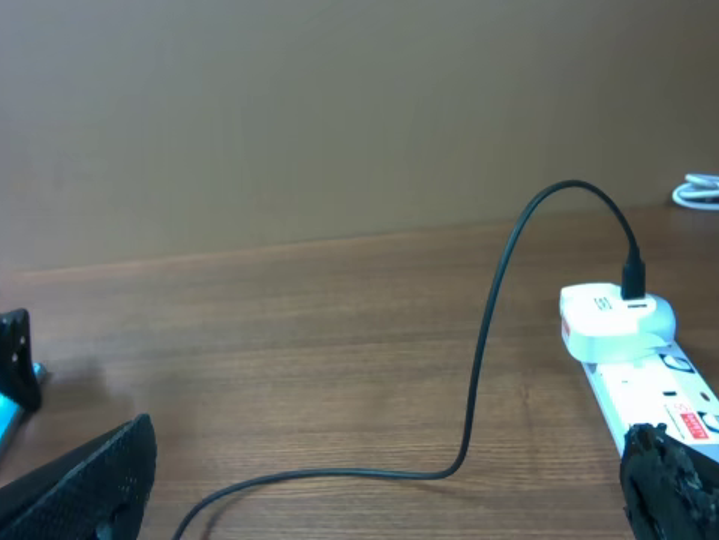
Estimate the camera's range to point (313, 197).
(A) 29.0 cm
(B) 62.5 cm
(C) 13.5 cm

(B) 62.5 cm

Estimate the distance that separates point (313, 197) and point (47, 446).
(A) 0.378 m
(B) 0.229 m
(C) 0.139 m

(A) 0.378 m

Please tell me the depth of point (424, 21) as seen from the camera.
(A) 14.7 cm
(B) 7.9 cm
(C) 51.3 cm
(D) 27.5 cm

(C) 51.3 cm

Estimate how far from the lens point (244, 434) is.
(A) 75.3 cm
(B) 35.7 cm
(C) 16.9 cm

(B) 35.7 cm

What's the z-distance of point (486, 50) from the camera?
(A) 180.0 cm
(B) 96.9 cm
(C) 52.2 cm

(C) 52.2 cm

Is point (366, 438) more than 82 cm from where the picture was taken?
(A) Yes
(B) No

(B) No

